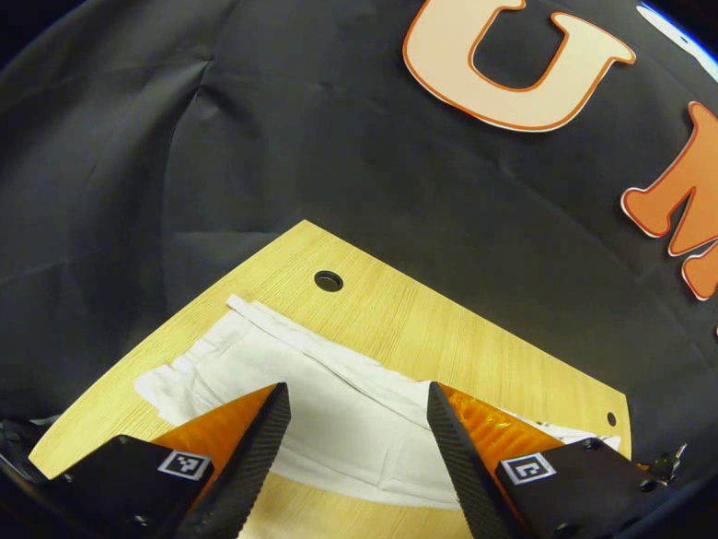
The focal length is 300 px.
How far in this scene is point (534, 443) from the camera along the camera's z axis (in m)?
0.08

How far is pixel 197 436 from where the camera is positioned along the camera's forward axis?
0.09 m

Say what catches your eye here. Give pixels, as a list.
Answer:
- trousers [325,406]

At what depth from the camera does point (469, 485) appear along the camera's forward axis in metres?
0.07

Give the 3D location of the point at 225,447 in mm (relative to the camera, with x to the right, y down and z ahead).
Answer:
(-49, 73, 81)

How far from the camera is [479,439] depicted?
9.1cm

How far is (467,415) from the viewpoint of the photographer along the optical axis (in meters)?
0.11

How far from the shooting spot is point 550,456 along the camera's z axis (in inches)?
2.45

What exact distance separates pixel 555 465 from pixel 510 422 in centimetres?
4.3

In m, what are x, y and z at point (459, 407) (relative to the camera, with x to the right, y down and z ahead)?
(0.048, 0.074, 0.119)

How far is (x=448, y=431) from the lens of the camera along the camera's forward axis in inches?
4.21

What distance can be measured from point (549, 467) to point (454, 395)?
75 mm

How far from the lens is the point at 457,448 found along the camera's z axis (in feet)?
0.31
